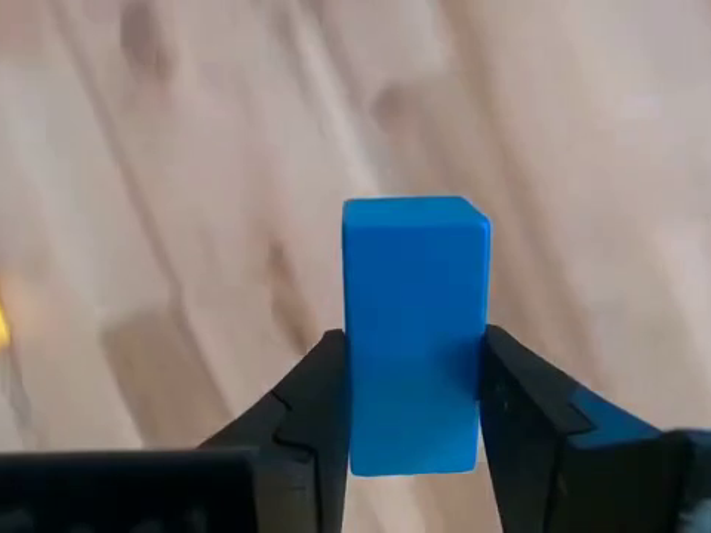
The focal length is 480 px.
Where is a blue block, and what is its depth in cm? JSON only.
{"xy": [415, 239], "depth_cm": 8.8}
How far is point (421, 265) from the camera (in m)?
0.090
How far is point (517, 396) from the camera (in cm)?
7.5
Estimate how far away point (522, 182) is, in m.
0.181
